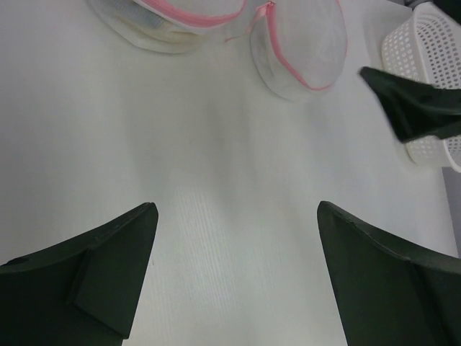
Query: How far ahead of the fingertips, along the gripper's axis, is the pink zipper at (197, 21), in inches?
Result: 8.1
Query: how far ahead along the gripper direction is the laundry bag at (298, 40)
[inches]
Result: 10.7
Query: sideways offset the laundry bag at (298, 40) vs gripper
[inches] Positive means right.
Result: 3.0
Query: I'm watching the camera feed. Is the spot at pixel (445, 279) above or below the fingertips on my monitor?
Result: below
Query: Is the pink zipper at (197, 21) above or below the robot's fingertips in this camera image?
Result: above
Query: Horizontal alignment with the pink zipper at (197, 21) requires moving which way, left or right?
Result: left
